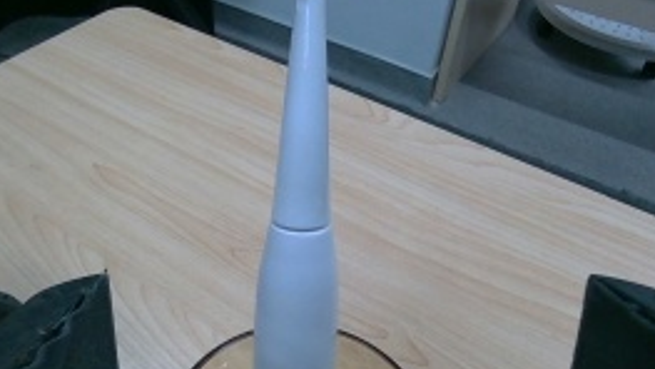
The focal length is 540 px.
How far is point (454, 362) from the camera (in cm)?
27.9
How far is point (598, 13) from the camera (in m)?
1.101
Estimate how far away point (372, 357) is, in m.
0.169
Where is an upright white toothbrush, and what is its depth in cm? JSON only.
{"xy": [295, 290], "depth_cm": 13.8}
